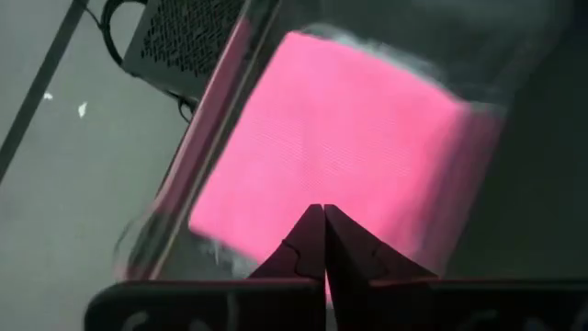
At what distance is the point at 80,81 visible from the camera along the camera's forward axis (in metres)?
1.230

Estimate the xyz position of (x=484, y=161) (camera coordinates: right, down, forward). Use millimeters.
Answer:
(164, -6, 258)

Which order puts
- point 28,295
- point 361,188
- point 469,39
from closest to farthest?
point 361,188 < point 469,39 < point 28,295

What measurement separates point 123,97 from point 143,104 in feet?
0.316

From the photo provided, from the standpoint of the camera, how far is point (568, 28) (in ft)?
0.860

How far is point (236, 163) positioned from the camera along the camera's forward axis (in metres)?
0.213

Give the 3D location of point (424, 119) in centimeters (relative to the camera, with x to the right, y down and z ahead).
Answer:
(8.9, -3.4, 20.6)

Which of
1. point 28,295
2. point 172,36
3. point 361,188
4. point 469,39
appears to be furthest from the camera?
point 28,295

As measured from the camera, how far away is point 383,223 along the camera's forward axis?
0.201 metres

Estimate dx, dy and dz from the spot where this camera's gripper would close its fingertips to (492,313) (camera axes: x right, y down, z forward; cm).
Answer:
(1.4, -0.1, -7.3)

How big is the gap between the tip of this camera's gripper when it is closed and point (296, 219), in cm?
9.8

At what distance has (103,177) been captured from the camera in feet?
3.869

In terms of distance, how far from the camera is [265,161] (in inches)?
8.33

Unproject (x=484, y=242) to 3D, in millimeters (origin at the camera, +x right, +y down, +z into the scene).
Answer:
(161, 63, 253)

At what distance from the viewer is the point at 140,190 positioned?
3.793 feet

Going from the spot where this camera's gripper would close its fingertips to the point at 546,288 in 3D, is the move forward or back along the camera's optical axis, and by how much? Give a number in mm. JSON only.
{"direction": "back", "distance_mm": 74}

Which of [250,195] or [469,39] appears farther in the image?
[469,39]

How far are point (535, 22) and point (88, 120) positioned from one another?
4.682 ft

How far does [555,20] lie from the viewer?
264mm

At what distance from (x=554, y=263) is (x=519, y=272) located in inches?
1.14

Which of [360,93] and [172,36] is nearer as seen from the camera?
[360,93]

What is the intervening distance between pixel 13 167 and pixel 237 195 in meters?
1.527

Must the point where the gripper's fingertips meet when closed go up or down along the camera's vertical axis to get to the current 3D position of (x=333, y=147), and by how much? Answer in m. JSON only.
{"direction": "up", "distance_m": 0.034}

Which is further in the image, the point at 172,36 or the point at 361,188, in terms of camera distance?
the point at 172,36

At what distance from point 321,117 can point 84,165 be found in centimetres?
131.7

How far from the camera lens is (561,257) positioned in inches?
9.70

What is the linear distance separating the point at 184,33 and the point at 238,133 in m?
0.495
